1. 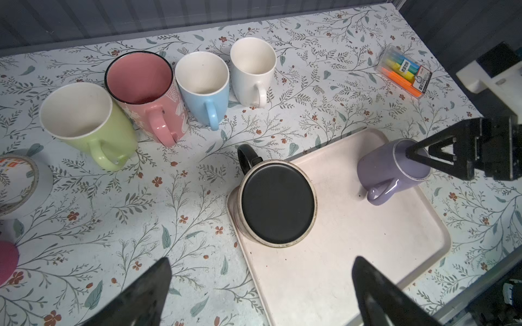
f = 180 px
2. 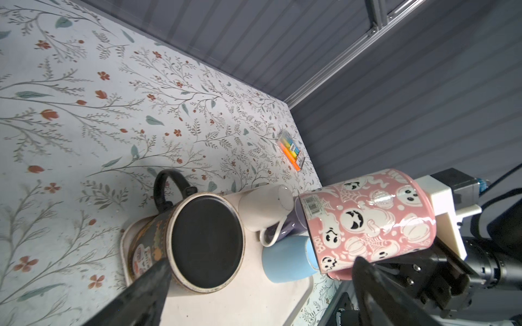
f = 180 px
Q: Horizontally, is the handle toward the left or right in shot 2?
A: left
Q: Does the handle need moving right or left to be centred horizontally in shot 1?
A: left
